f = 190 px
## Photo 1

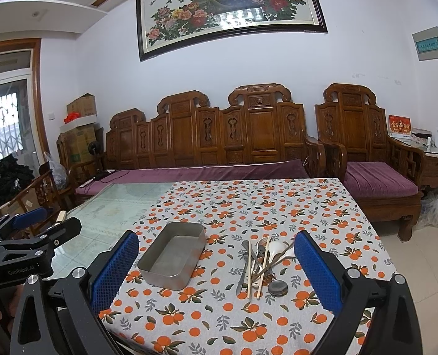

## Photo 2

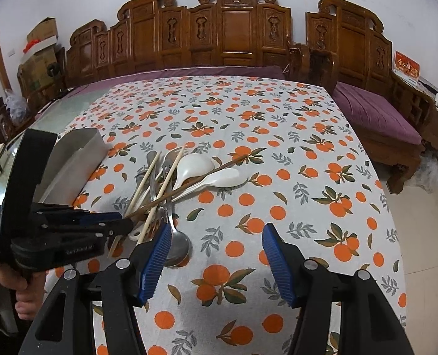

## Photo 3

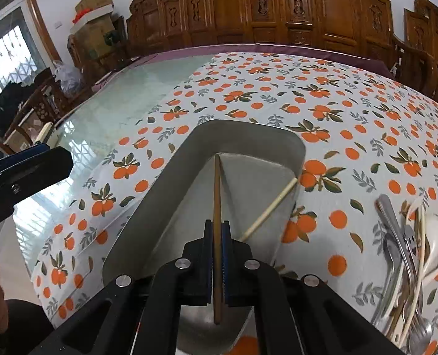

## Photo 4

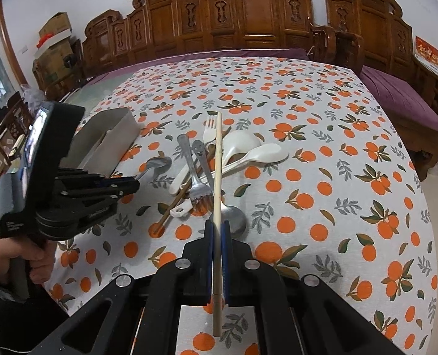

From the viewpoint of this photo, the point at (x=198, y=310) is 15 cm away.
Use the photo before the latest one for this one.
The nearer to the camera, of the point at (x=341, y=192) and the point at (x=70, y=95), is the point at (x=341, y=192).
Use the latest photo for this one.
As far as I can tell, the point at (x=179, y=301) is 6 cm from the camera.
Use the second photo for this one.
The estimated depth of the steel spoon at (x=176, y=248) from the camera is 19 cm.
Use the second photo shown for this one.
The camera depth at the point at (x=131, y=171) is 30 cm.
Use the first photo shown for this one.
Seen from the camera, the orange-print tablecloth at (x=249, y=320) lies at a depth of 29 cm.
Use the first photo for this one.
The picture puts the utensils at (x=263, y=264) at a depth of 42 cm.
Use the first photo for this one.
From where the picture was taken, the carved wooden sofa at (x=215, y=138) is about 161 cm away.
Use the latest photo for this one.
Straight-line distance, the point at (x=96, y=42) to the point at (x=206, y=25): 118 cm.
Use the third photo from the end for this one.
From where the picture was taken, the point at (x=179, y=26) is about 101 cm away.
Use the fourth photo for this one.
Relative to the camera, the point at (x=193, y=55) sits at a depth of 105 cm.
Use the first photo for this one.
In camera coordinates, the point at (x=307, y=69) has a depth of 128 cm.
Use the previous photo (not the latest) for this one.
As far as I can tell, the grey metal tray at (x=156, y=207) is 18 cm from the camera.
